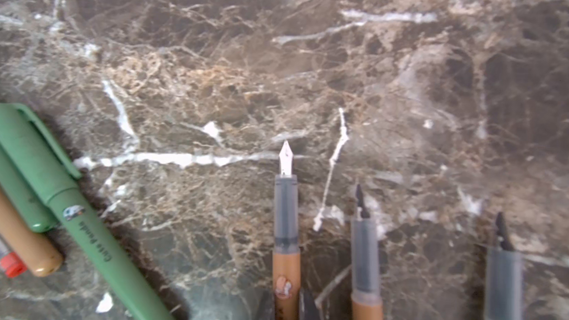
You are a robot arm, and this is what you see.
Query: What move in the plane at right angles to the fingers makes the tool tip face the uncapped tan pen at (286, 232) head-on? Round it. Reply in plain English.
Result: Needs 0.00 metres to the left and 0.02 metres up to point at the uncapped tan pen at (286, 232).
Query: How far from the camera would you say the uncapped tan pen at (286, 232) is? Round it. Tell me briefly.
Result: About 0.09 metres.
